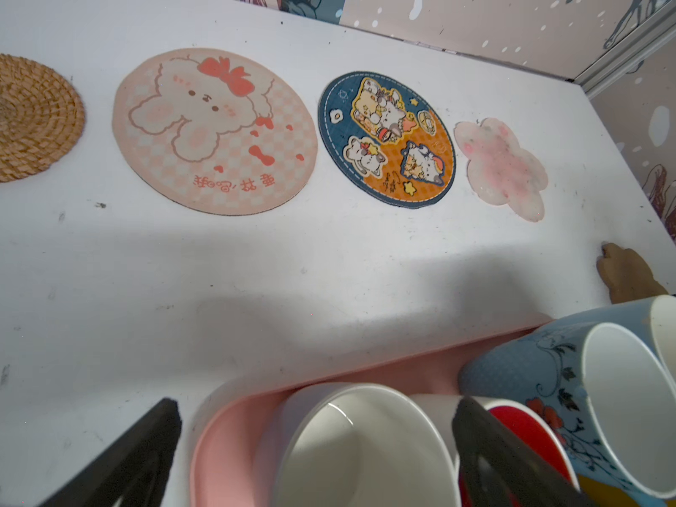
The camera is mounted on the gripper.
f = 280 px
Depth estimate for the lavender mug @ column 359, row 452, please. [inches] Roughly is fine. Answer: 8 in
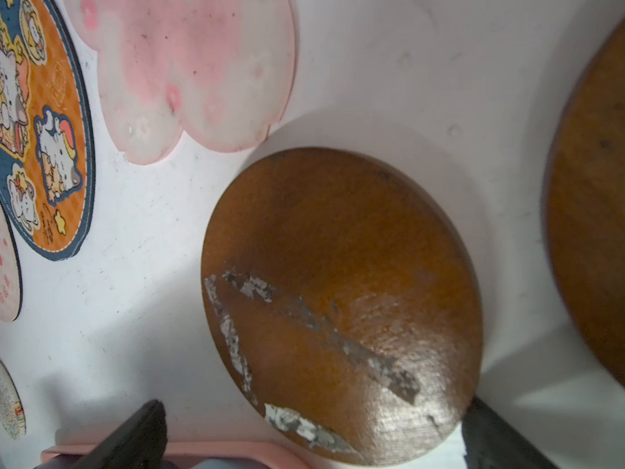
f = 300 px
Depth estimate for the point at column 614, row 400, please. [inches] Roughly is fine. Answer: 3 in
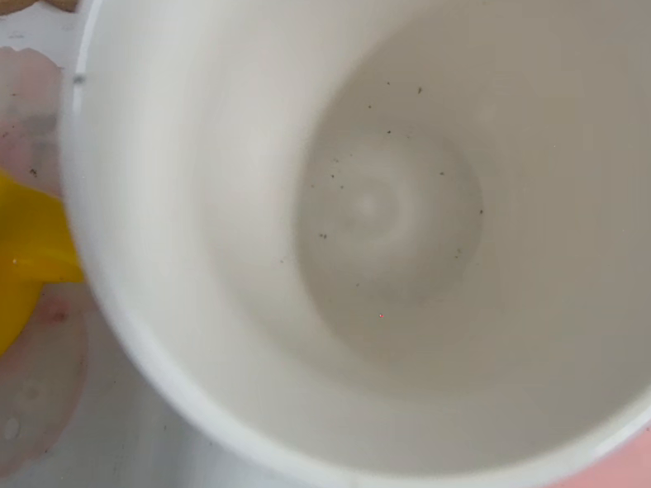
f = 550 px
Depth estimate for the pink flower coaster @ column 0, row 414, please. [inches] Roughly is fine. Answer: 8 in
